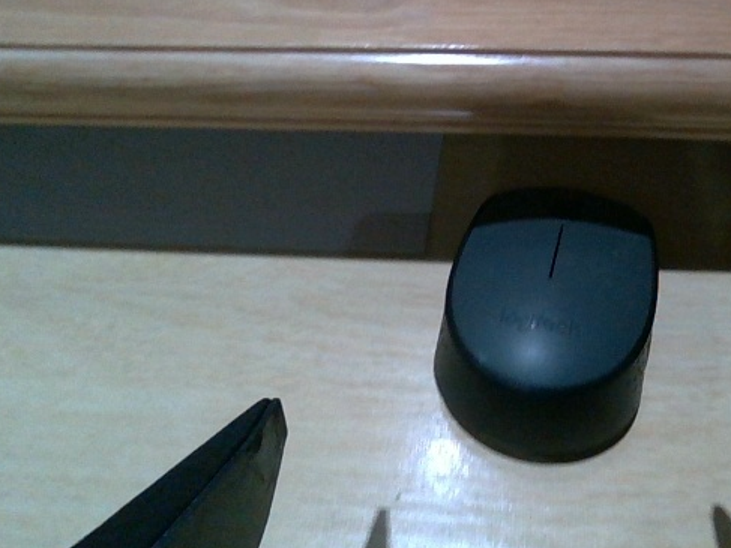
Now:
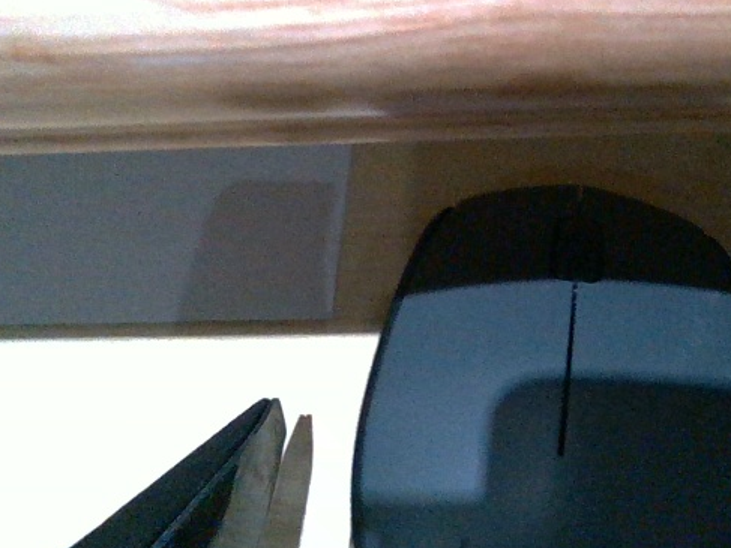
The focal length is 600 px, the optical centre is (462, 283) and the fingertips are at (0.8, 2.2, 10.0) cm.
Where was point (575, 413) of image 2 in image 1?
[558, 265]
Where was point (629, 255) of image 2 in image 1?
[594, 213]
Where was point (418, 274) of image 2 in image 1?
[480, 218]
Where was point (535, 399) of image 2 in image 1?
[539, 260]
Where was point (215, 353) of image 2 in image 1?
[362, 268]
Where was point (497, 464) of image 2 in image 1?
[519, 283]
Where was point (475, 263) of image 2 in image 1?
[509, 212]
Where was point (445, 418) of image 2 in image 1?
[495, 267]
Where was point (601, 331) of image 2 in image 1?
[575, 239]
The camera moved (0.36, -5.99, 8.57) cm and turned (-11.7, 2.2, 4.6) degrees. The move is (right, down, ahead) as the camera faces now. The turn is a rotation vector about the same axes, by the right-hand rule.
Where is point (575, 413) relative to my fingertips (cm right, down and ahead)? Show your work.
Same point in image 1: (558, 265)
Lens distortion: small
With the camera's turn undone = (558, 265) rotated by (11.7, -2.2, -4.6) degrees = (530, 133)
Parallax in y = 133 - 413 = -280 px
Pixels from centre = 133 - 283 = -150 px
Depth = (focal length * move down - pixels from centre * move ahead) / parallax = (600 * (-5.99) - (-150) * 8.57) / (-280) = (-3594 - (-1285.5)) / (-280) = -2308.5 / (-280) = 8.2 cm
Right of the camera = (x - centre x) * depth / focal length = (575 - 462) * 8.2 / 600 = 1.5 cm
Down from the camera = (y - centre y) * depth / focal length = (413 - 283) * 8.2 / 600 = 1.8 cm
Offset = (right, down, depth) - fingertips = (1.5, 1.8, 8.2) - (0.8, 2.2, 10.0) = (0.7, -0.4, -1.8) cm
Between the fingers? maybe
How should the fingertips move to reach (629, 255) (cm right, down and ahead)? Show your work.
Same point in image 1: (594, 213)
Lens distortion: small
With the camera's turn undone = (594, 213) rotated by (11.7, -2.2, -4.6) degrees = (564, 75)
Parallax in y = 75 - 255 = -180 px
Pixels from centre = 75 - 283 = -208 px
Depth = (focal length * move down - pixels from centre * move ahead) / parallax = (600 * (-5.99) - (-208) * 8.57) / (-180) = (-3594 - (-1782.56)) / (-180) = -1811.44 / (-180) = 10.1 cm
Right of the camera = (x - centre x) * depth / focal length = (629 - 462) * 10.1 / 600 = 2.8 cm
Down from the camera = (y - centre y) * depth / focal length = (255 - 283) * 10.1 / 600 = -0.5 cm
Offset = (right, down, depth) - fingertips = (2.8, -0.5, 10.1) - (0.8, 2.2, 10.0) = (2.0, -2.7, 0.1) cm
Between the fingers? no
